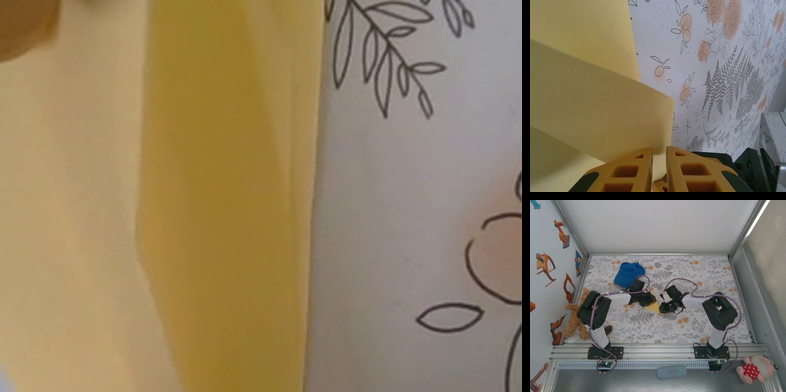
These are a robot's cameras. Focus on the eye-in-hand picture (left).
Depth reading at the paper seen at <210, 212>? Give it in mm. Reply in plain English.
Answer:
Looking through the camera, the paper seen at <210, 212> is about 92 millimetres away.
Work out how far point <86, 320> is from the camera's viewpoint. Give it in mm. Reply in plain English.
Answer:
The z-distance from the camera to point <86, 320> is 105 millimetres.
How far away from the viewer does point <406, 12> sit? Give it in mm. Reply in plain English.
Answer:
Relative to the camera, point <406, 12> sits at a depth of 83 millimetres.
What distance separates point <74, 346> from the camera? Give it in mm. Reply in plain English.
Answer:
The distance from the camera to point <74, 346> is 106 millimetres.
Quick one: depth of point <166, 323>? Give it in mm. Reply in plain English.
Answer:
Point <166, 323> appears at a camera distance of 96 millimetres.
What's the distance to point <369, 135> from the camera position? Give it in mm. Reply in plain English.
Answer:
The distance between the lens and point <369, 135> is 85 millimetres.
